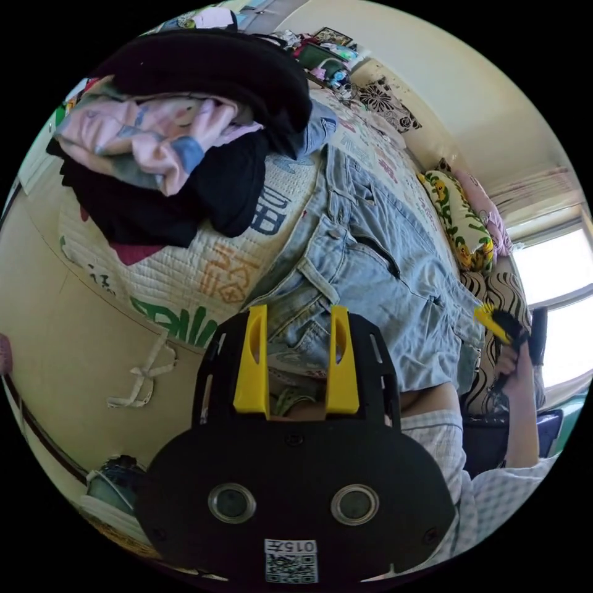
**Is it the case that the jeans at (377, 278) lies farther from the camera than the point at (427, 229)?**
no

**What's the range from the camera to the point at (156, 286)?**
approximately 16.2 centimetres

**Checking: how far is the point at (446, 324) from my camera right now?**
approximately 44.2 centimetres

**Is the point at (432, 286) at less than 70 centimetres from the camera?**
yes

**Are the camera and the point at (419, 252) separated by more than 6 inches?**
yes

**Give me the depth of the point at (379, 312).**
approximately 25.1 centimetres

